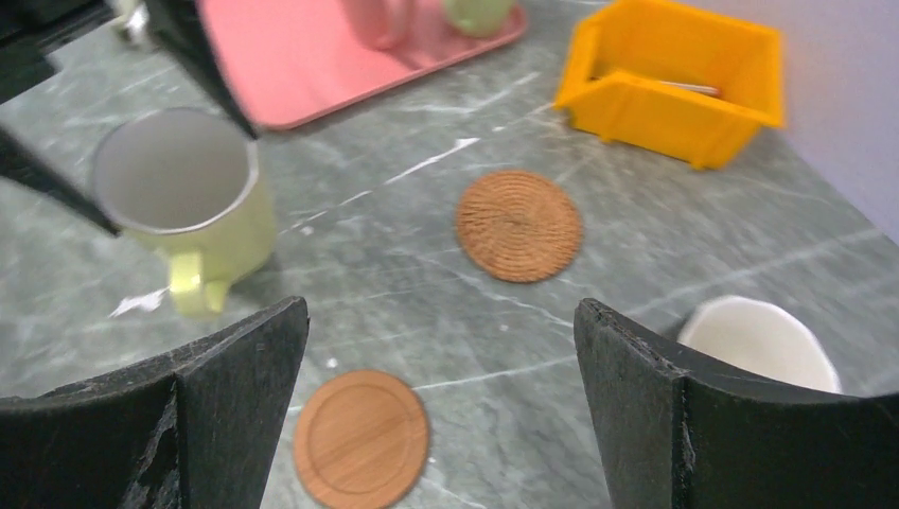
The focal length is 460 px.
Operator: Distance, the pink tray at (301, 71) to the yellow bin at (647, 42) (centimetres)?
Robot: 34 cm
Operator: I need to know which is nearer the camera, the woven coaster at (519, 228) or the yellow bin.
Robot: the woven coaster
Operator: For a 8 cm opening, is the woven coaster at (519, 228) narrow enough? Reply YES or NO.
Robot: NO
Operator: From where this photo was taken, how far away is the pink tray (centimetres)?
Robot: 45 cm
